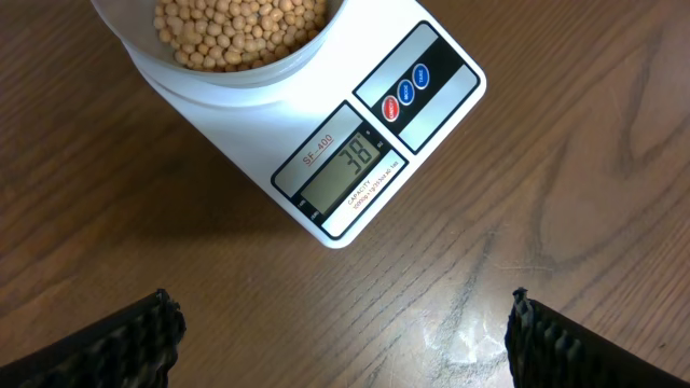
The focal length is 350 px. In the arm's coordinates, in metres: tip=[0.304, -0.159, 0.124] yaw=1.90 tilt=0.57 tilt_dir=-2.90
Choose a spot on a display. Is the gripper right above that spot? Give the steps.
Display: at (356, 157)
Spot straight below the gripper: (335, 270)
Error right in the picture ~ 0.011 m
Error up in the picture ~ 0.069 m
Picture right, in the arm's axes = (cos(yaw), sin(yaw)) = (cos(1.90), sin(1.90)) = (-0.323, 0.946)
Picture up, in the arm's axes = (-sin(yaw), cos(yaw)) = (-0.946, -0.323)
Move = error right * picture right + error up * picture up = 0.011 * (-0.323, 0.946) + 0.069 * (-0.946, -0.323) = (-0.069, -0.012) m
Target = tip + move = (0.304, -0.159) + (-0.069, -0.012) = (0.235, -0.171) m
Distance to move = sqrt((-0.069)**2 + (-0.012)**2) = 0.070 m
Lined up (within 0.02 m)? 0.070 >= 0.02, so no
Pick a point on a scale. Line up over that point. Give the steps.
Scale: at (329, 134)
Spot straight below the gripper: (335, 270)
Error right in the picture ~ -0.005 m
Error up in the picture ~ 0.083 m
Picture right, in the arm's axes = (cos(yaw), sin(yaw)) = (cos(1.90), sin(1.90)) = (-0.323, 0.946)
Picture up, in the arm's axes = (-sin(yaw), cos(yaw)) = (-0.946, -0.323)
Move = error right * picture right + error up * picture up = -0.005 * (-0.323, 0.946) + 0.083 * (-0.946, -0.323) = (-0.077, -0.032) m
Target = tip + move = (0.304, -0.159) + (-0.077, -0.032) = (0.227, -0.191) m
Distance to move = sqrt((-0.077)**2 + (-0.032)**2) = 0.083 m
Already lined up (within 0.02 m)? 0.083 >= 0.02, so no
